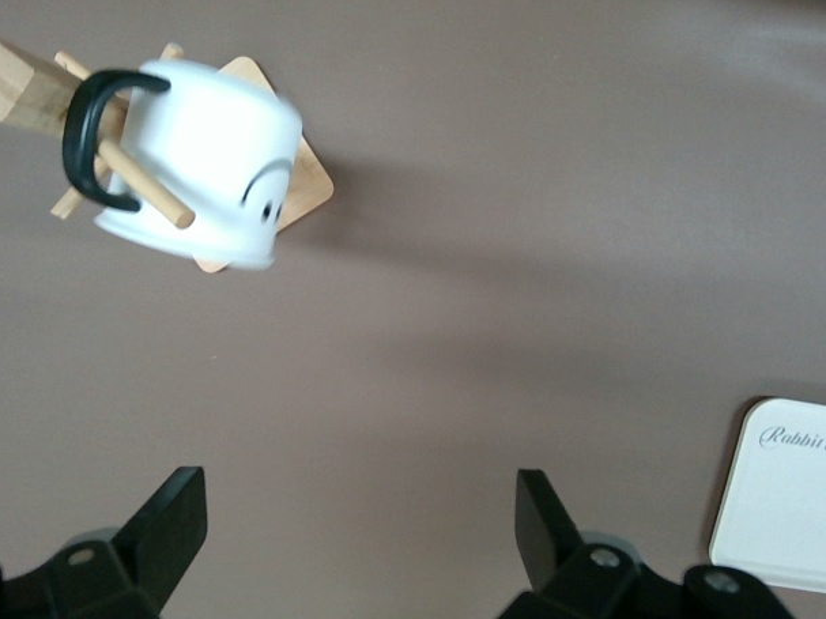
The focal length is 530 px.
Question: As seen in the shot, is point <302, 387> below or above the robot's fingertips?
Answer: above

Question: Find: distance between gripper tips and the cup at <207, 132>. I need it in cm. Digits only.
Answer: 18.0

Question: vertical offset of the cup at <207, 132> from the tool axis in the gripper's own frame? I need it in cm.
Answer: 13.2 up

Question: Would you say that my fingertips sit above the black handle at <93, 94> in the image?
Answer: no

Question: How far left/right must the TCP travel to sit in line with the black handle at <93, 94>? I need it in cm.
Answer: 11.4 to the left

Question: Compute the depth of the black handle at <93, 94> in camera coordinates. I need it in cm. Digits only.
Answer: 21.6

